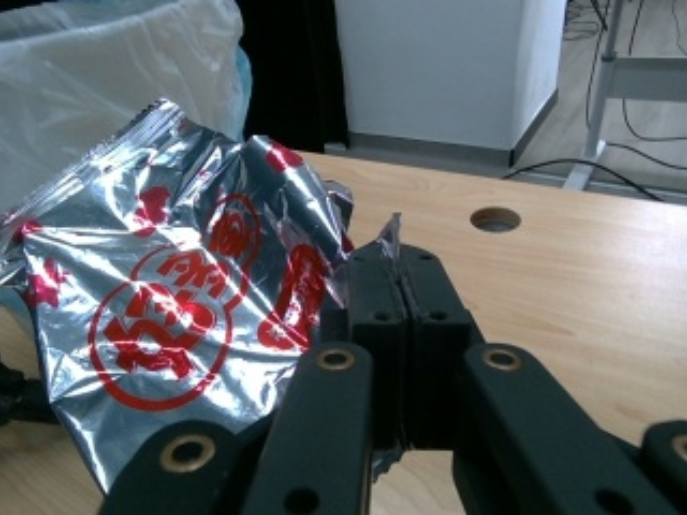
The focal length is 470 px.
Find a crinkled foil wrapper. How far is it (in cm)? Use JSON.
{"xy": [168, 256], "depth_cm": 12.8}
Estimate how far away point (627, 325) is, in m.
0.339
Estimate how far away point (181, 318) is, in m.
0.112
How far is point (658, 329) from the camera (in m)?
0.333
